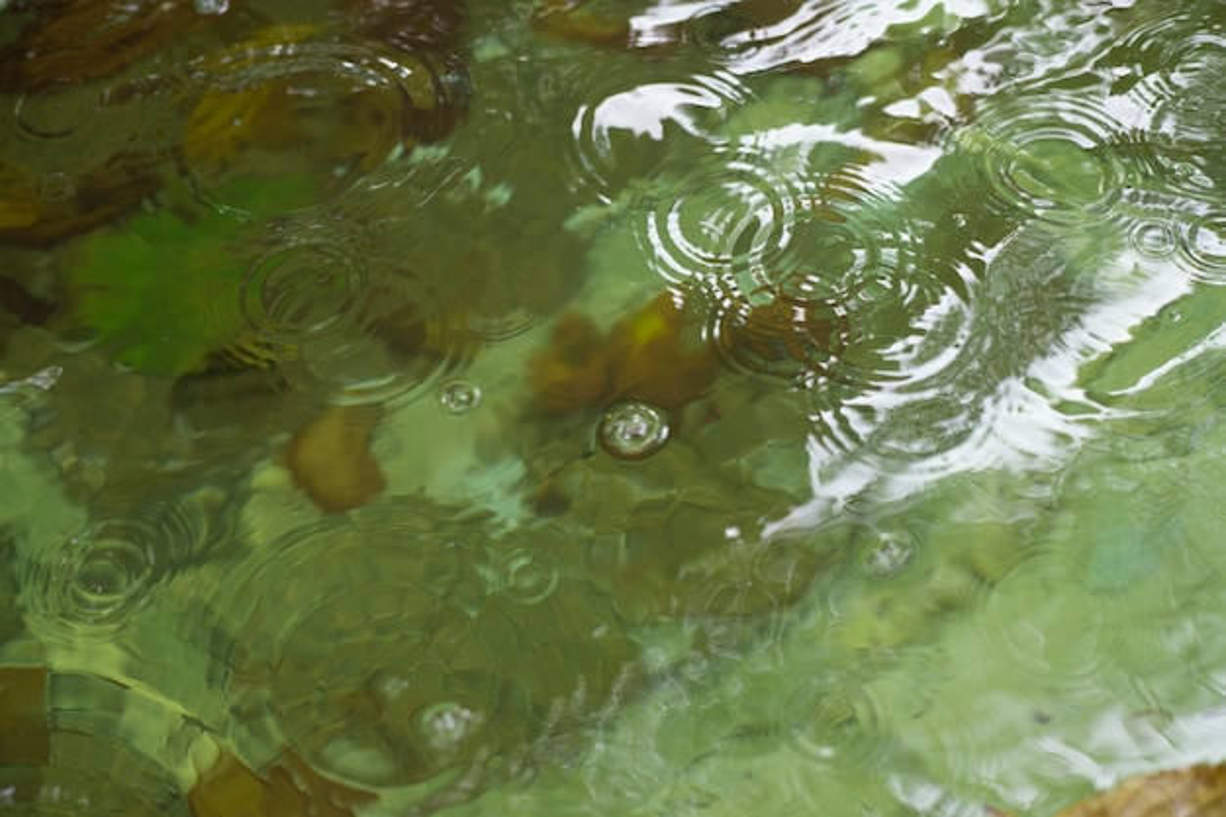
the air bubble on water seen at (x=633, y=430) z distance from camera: 0.714m
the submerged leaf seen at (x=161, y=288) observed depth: 0.741m
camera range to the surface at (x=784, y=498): 0.697m
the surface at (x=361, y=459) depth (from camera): 0.708m
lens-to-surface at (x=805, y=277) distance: 0.737m
